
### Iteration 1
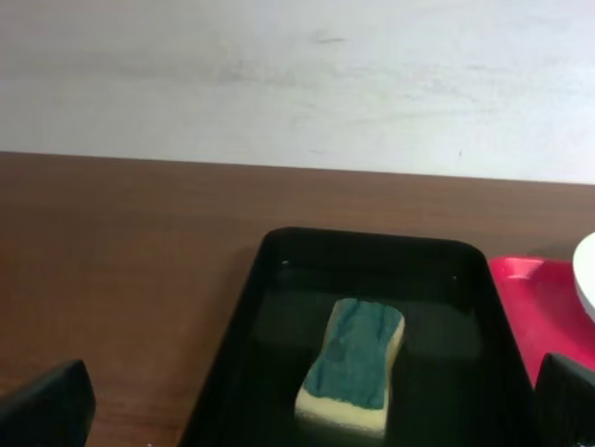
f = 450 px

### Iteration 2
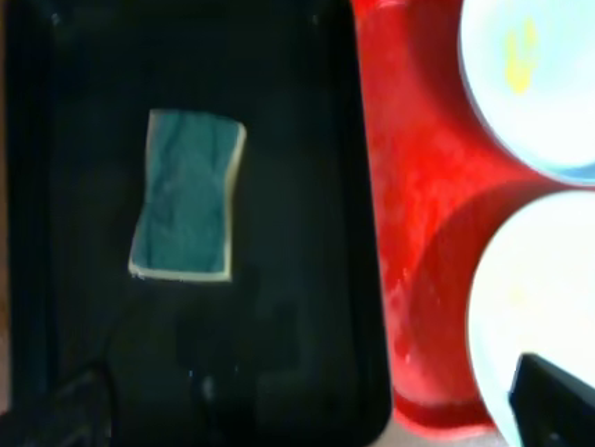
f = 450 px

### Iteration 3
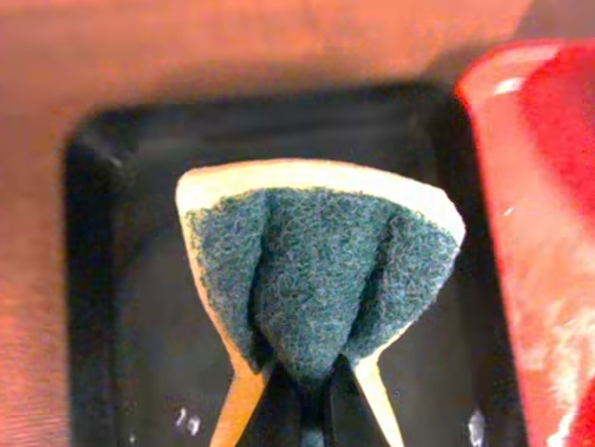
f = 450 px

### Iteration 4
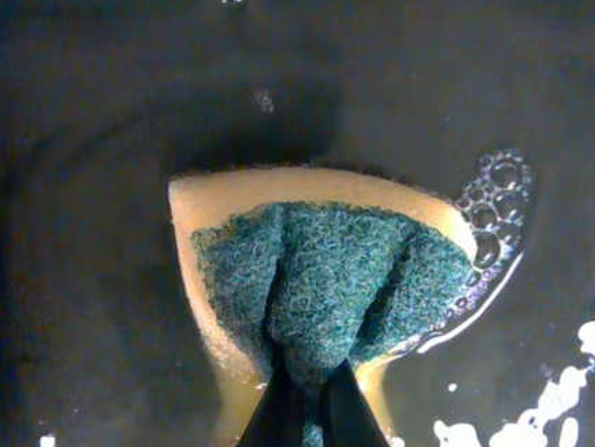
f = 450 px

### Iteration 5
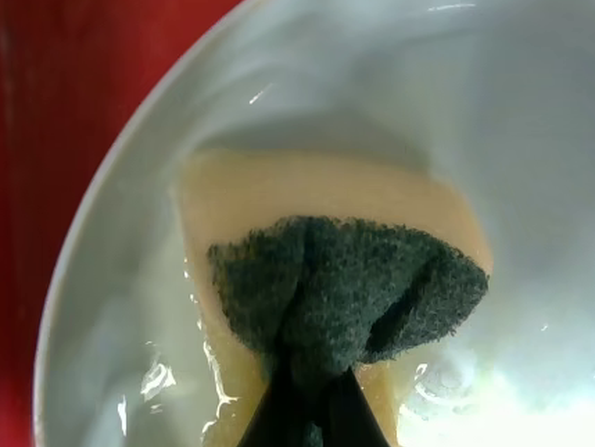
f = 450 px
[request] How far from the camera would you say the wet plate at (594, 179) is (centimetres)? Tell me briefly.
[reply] It's about 10.7 cm away.
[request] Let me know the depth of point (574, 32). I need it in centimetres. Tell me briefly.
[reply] It's roughly 9.3 cm from the lens.
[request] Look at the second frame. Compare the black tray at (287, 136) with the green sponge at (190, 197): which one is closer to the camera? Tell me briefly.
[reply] The green sponge.
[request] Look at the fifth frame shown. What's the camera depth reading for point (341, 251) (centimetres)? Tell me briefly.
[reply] Maybe 8.8 cm.
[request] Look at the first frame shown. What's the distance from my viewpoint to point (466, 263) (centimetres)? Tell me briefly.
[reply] I'd estimate 38.1 cm.
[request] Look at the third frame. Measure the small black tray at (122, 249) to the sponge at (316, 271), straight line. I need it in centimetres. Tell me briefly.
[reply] Estimated: 18.3 cm.
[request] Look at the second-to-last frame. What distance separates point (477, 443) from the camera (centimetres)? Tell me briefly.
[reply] Estimated at 11.0 cm.
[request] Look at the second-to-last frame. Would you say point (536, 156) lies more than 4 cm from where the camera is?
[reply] Yes
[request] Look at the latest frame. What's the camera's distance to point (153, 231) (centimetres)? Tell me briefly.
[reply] About 9.3 cm.
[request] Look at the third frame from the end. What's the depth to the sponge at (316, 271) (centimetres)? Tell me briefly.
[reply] Roughly 7.7 cm from the viewpoint.
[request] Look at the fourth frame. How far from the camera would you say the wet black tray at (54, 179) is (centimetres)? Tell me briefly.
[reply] Maybe 9.4 cm.
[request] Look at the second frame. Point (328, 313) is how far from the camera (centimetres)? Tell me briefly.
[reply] Roughly 27.9 cm from the viewpoint.
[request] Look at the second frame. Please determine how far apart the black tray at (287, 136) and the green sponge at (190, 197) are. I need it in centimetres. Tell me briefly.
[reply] It's about 7.7 cm.
